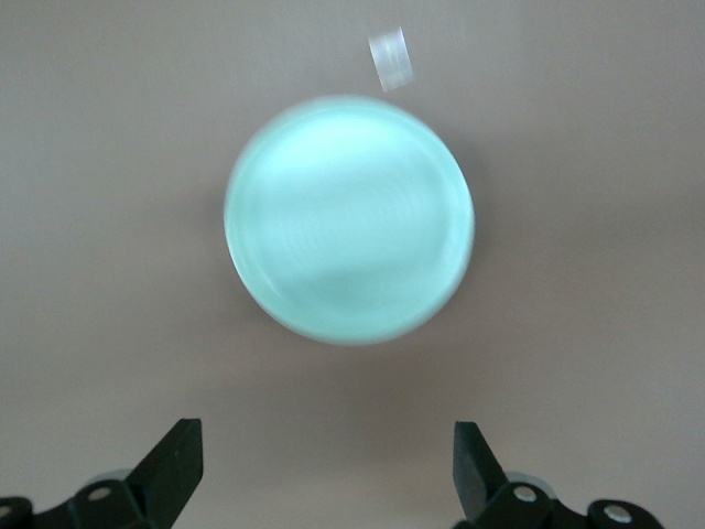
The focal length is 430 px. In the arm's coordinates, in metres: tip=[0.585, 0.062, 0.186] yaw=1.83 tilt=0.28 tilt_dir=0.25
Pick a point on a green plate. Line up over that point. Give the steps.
Green plate: at (350, 219)
Where the gripper would land: (342, 266)
Error right in the picture ≈ 0.008 m
Error up in the picture ≈ 0.036 m
Picture right, in the arm's axes = (cos(yaw), sin(yaw)) = (cos(1.83), sin(1.83)) = (-0.256, 0.967)
Picture up, in the arm's axes = (-sin(yaw), cos(yaw)) = (-0.967, -0.256)
Move = error right × picture right + error up × picture up = 0.008 × (-0.256, 0.967) + 0.036 × (-0.967, -0.256) = (-0.037, -0.001) m
Goal = tip + move = (0.585, 0.062) + (-0.037, -0.001) = (0.548, 0.061) m
Length of the move = √((-0.037)² + (-0.001)²) = 0.037 m
Lined up before the move (within 0.02 m)? 0.037 ≥ 0.02, so no
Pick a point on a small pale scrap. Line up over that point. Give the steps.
Small pale scrap: at (390, 55)
Where the gripper would land: (342, 266)
Error right in the picture ≈ 0.037 m
Error up in the picture ≈ 0.148 m
Picture right, in the arm's axes = (cos(yaw), sin(yaw)) = (cos(1.83), sin(1.83)) = (-0.256, 0.967)
Picture up, in the arm's axes = (-sin(yaw), cos(yaw)) = (-0.967, -0.256)
Move = error right × picture right + error up × picture up = 0.037 × (-0.256, 0.967) + 0.148 × (-0.967, -0.256) = (-0.153, -0.002) m
Goal = tip + move = (0.585, 0.062) + (-0.153, -0.002) = (0.432, 0.060) m
Length of the move = √((-0.153)² + (-0.002)²) = 0.153 m
Lined up before the move (within 0.02 m)? 0.153 ≥ 0.02, so no
